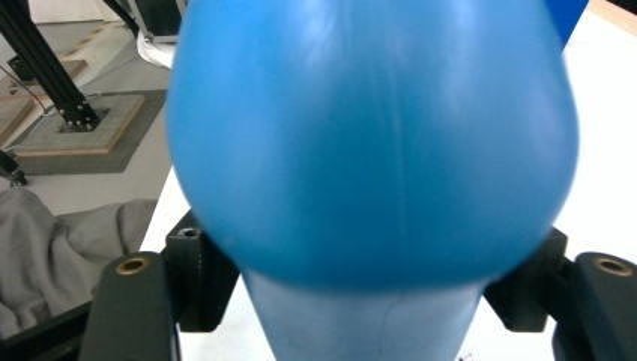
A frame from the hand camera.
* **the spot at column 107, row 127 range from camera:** 144 cm
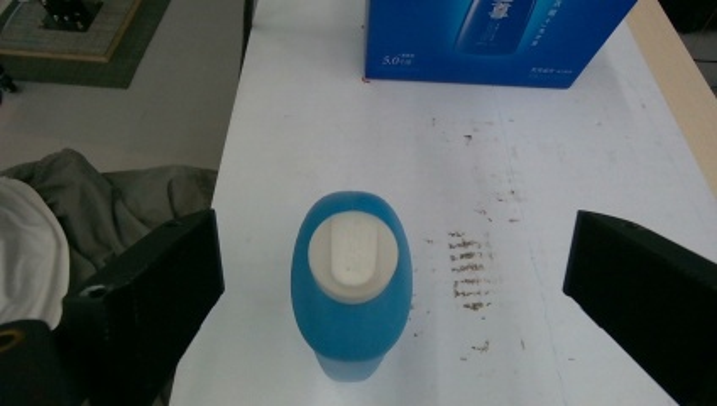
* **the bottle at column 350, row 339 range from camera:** 14 cm
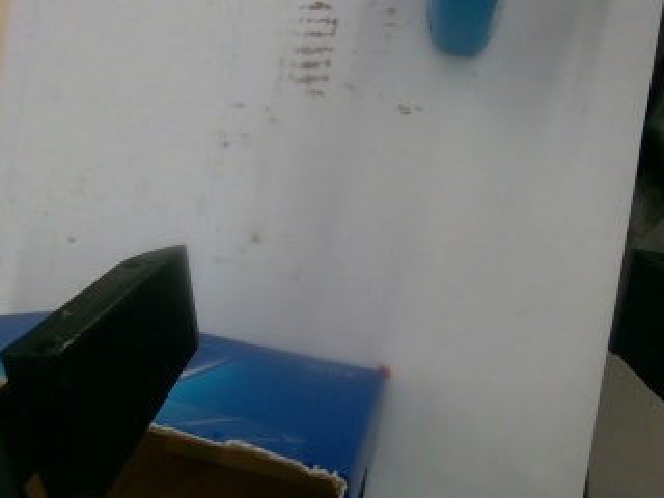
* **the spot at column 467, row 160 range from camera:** 31 cm
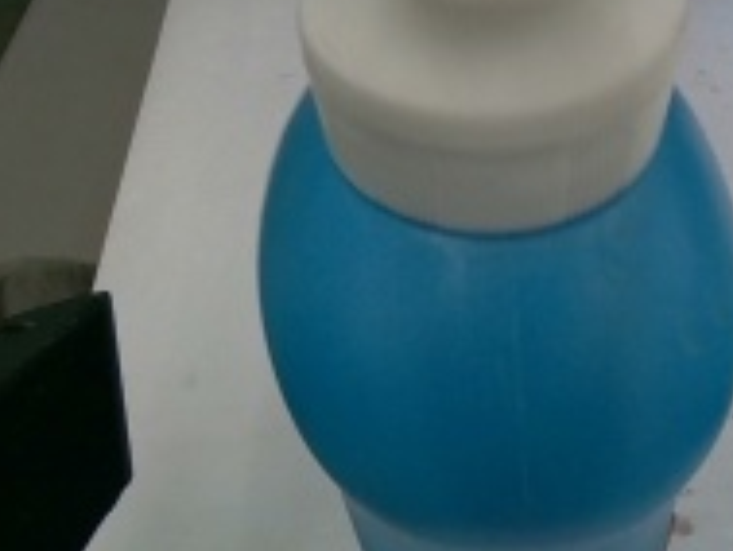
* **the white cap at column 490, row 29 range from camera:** 6 cm
